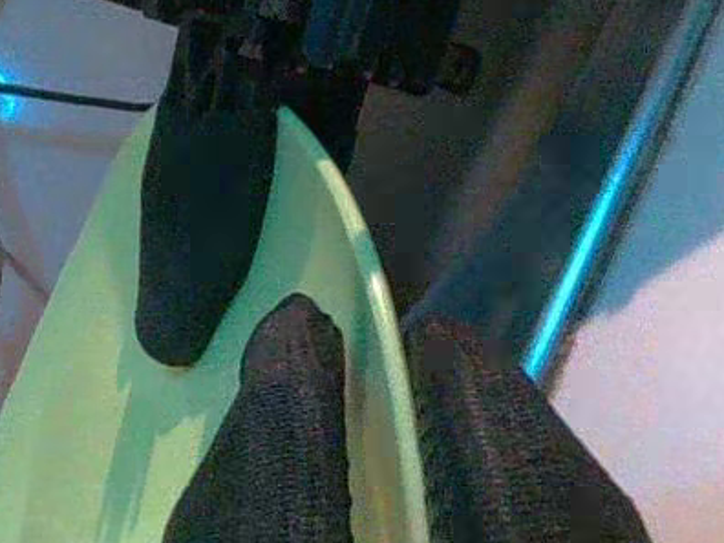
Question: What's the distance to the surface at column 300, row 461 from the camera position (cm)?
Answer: The depth is 6.7 cm.

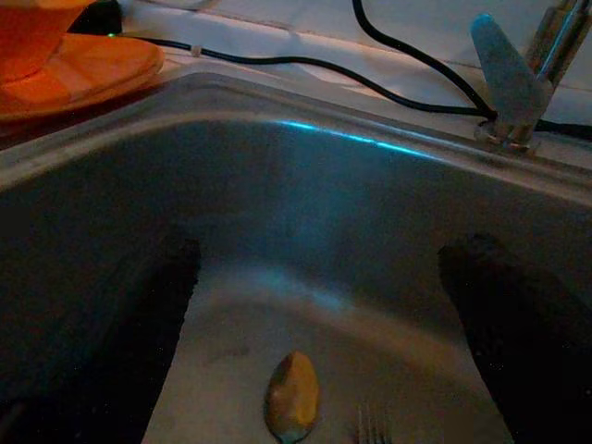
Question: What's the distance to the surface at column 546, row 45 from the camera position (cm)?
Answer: The depth is 24.5 cm.

